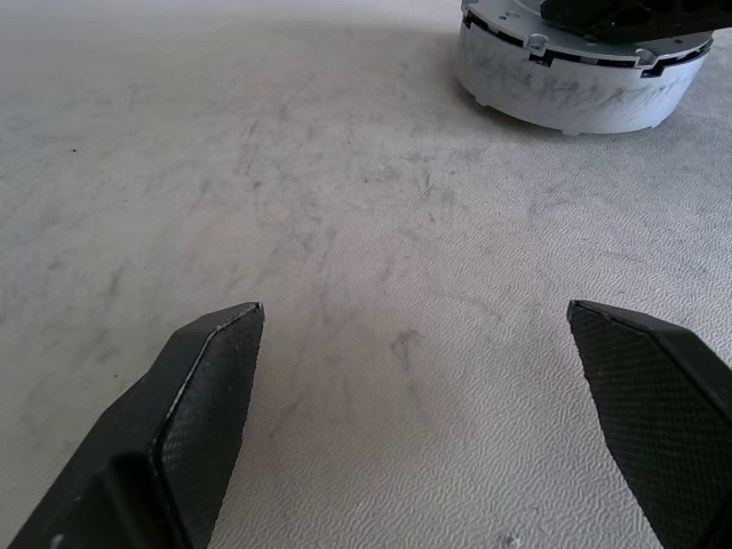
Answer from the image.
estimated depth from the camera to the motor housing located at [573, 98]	15.6 centimetres
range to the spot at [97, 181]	14.7 centimetres
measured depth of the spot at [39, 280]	11.8 centimetres
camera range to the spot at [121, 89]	18.5 centimetres
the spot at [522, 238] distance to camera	13.4 centimetres
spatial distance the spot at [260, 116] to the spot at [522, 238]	10.9 centimetres
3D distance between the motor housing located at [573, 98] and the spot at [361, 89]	8.3 centimetres
